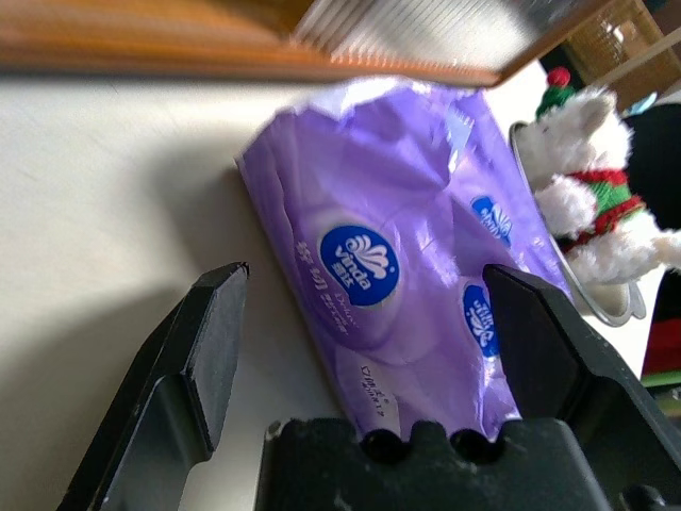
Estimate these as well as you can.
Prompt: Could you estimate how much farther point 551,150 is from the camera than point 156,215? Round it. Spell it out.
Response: fourteen centimetres

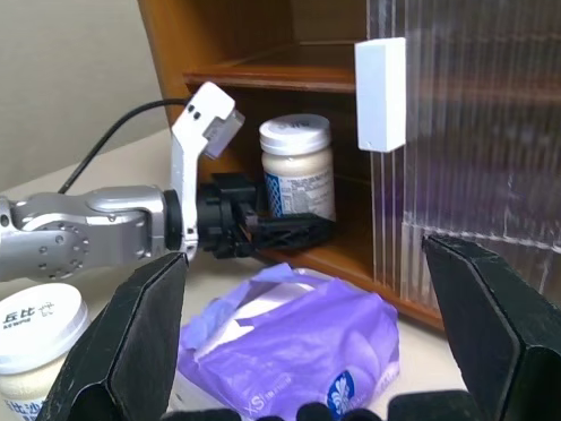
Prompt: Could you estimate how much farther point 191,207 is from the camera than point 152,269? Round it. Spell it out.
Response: twenty centimetres

